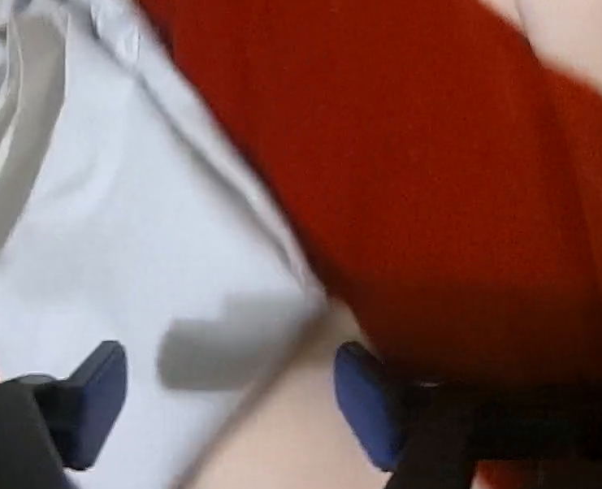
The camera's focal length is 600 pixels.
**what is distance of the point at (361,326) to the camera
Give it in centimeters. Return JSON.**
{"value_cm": 15.6}

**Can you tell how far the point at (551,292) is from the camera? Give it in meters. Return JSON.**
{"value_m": 0.118}

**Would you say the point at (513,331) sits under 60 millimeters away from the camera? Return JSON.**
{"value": false}

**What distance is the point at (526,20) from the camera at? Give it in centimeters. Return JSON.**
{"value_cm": 12.4}

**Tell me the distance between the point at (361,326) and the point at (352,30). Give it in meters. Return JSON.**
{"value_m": 0.084}

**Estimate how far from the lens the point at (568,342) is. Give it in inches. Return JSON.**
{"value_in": 4.5}

